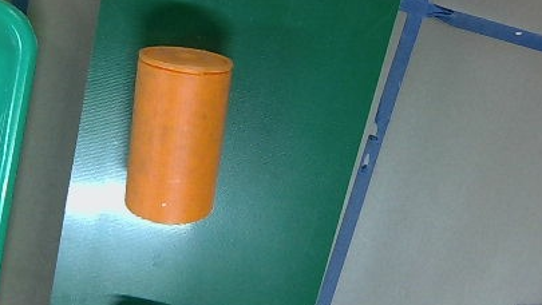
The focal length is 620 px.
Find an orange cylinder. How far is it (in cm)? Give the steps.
Position in the image: (181, 83)
Edge pixels: (164, 223), (187, 48)
Apparent size = sqrt((187 - 164)^2 + (223 - 48)^2) = 177 px
True size: about 8.8 cm
Depth = focal length * true size / apparent size = 620 * 8.8 / 177 = 30.8 cm
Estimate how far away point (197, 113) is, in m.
0.294
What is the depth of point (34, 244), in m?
0.412
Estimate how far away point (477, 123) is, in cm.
40.5
